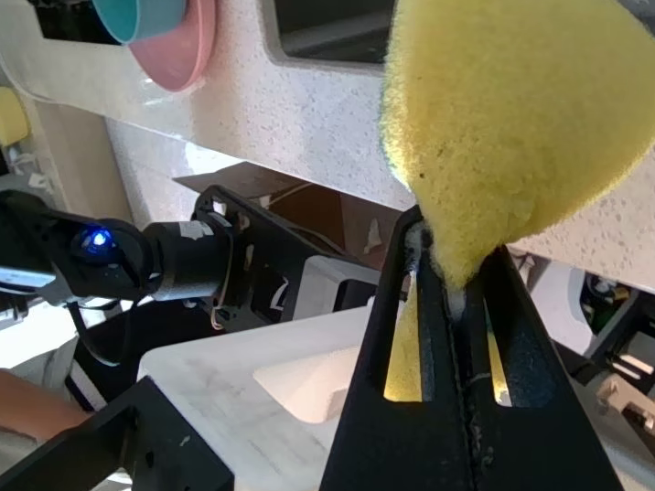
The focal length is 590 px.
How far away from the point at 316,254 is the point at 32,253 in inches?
9.88

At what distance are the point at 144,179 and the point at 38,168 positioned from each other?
7.232 ft

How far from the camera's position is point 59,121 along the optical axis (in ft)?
4.026

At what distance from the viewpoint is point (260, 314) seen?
65.7 centimetres

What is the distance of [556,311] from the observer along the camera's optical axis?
1.139 meters

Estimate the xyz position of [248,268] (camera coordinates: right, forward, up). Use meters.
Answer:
(-0.085, 0.667, -0.025)

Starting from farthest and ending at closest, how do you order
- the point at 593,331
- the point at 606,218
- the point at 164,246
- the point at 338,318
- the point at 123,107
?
the point at 593,331 > the point at 123,107 > the point at 164,246 > the point at 338,318 > the point at 606,218

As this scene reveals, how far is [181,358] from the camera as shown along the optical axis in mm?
359

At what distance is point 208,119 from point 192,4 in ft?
0.399

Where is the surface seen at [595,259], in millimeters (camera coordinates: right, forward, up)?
(150, 318, -8)

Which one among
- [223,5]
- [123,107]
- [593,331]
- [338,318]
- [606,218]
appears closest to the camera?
[606,218]

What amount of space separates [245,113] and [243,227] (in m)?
0.153

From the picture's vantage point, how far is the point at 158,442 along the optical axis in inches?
11.90

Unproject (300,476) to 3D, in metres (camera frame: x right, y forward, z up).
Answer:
(-0.012, 0.284, -0.110)

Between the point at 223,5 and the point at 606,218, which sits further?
the point at 223,5

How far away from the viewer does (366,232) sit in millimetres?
1796

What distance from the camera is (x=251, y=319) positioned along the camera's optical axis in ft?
2.212

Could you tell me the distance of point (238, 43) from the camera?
0.531 m

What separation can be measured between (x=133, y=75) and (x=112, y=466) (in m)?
0.531

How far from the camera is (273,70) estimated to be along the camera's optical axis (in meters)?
0.504

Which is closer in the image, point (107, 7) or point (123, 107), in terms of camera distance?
point (107, 7)

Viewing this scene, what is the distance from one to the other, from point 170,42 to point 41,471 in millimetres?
409
